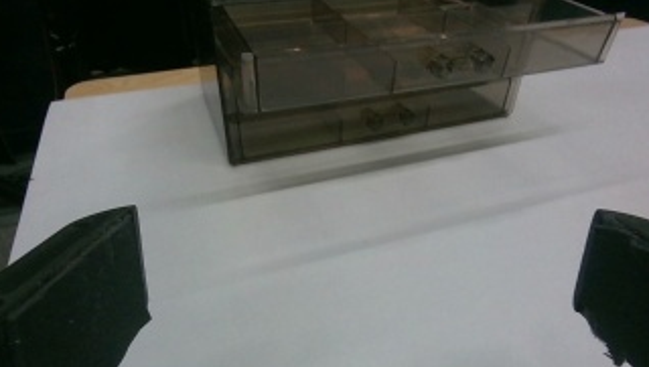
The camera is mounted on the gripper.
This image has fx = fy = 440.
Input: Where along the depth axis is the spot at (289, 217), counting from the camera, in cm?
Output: 26.6 cm.
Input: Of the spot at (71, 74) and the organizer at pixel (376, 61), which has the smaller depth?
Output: The organizer at pixel (376, 61).
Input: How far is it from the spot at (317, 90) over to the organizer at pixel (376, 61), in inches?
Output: 1.3 in.
